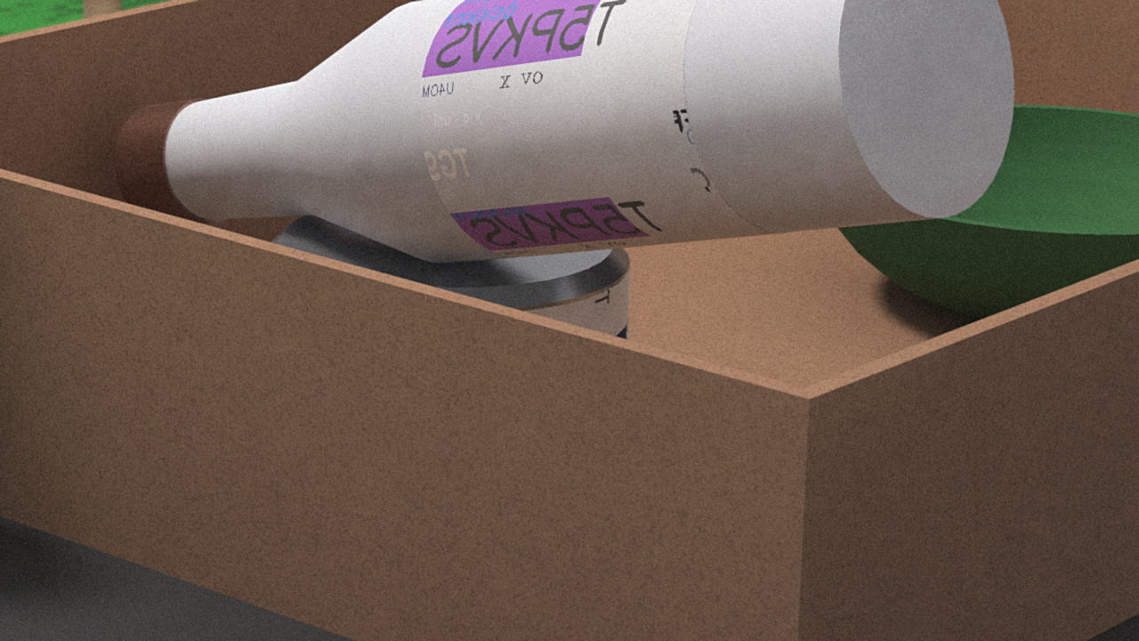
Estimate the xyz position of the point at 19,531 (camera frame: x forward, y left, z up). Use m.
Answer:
(0.810, 0.116, -0.045)

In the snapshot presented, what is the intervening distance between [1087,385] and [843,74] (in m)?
0.08

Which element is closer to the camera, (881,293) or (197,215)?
(197,215)

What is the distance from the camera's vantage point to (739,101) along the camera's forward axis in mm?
778

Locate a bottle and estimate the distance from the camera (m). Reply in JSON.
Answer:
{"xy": [601, 125], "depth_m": 0.802}

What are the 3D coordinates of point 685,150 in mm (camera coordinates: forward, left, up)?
(790, -24, 35)

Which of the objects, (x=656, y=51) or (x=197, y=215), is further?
(x=197, y=215)

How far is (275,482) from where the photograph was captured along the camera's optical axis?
76.3 cm

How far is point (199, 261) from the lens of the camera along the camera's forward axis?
0.76m

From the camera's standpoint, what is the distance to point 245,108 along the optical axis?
0.90 m

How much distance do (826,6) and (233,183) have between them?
189mm

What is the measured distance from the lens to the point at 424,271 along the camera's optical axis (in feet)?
2.85

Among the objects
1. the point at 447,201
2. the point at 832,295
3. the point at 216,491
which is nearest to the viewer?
the point at 216,491

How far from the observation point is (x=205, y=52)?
0.96 metres

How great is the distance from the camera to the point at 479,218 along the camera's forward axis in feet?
2.75

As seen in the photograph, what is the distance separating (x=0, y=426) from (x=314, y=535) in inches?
3.57

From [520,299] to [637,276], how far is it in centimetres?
13.6

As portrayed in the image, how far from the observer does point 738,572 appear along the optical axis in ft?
2.27
